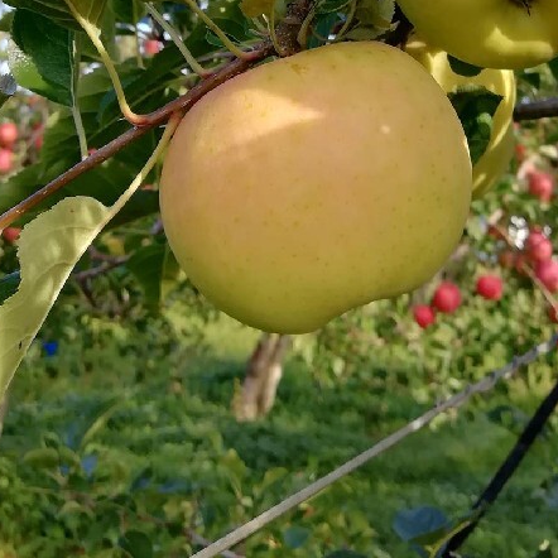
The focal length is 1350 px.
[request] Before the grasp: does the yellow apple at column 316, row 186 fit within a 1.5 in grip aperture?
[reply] nope
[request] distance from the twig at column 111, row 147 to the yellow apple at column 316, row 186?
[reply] 2.6 in
